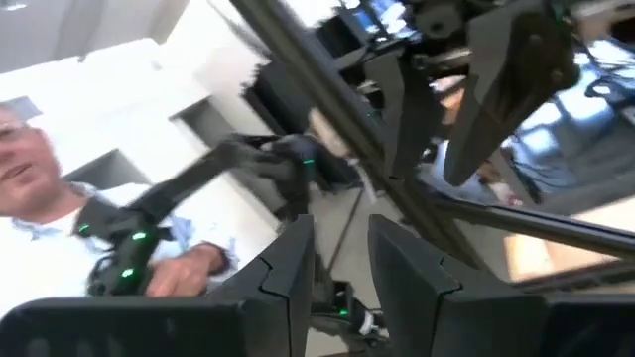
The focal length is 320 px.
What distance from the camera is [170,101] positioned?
4.048m

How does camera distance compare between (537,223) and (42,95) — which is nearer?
(537,223)

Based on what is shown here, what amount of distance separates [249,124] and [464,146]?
4445 mm

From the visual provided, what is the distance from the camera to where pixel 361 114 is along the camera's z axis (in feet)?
0.954

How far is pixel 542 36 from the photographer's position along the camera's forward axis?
0.134m

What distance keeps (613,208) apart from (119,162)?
3.875 metres

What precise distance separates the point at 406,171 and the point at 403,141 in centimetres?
1.7

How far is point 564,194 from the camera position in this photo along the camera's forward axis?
1256 mm

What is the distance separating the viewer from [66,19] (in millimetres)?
2880

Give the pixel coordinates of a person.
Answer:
(60,218)

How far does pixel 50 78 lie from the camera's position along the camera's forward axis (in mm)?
3201

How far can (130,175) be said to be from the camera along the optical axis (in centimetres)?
344.6

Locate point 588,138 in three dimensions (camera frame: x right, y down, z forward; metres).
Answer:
(1.200, -0.169, 1.405)

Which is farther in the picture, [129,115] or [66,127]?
[129,115]

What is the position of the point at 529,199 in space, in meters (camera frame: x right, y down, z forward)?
(0.878, 0.095, 1.319)

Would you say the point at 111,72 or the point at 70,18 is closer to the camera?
the point at 70,18

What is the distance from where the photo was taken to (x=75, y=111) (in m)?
3.257

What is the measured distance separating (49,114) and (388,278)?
401.1 cm
